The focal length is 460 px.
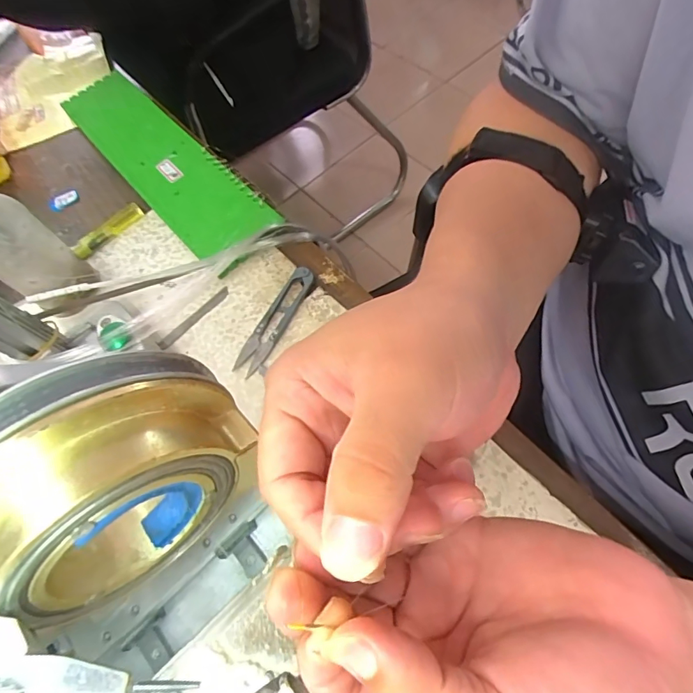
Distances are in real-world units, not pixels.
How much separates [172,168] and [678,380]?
45.2 centimetres

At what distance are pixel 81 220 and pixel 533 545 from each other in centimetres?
49.7

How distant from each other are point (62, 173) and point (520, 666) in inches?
22.72

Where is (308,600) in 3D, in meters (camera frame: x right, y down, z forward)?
(-0.012, 0.078, 0.141)

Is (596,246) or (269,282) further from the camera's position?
(269,282)

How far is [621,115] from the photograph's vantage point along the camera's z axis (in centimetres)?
25.8

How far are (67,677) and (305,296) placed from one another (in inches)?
11.32

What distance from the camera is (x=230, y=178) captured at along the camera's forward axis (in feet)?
1.44

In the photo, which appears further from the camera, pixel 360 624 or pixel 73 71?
pixel 73 71

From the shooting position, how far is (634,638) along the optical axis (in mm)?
140

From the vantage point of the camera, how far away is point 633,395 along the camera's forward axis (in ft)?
0.94

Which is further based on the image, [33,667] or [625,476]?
[625,476]

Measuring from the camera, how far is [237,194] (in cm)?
43.1

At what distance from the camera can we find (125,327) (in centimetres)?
33.1

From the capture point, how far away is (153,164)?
18.23 inches

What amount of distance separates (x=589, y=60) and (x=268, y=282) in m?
0.27

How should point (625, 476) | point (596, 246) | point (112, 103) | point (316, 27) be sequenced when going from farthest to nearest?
1. point (316, 27)
2. point (112, 103)
3. point (625, 476)
4. point (596, 246)

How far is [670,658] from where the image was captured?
13.8 cm

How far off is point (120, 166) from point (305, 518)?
469 millimetres

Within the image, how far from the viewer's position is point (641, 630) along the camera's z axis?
0.14m

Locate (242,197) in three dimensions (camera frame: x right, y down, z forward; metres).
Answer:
(-0.097, -0.139, 0.428)

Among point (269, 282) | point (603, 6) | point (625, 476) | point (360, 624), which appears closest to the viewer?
point (360, 624)

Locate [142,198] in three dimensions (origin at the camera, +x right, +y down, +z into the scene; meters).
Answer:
(-0.202, -0.147, 0.454)
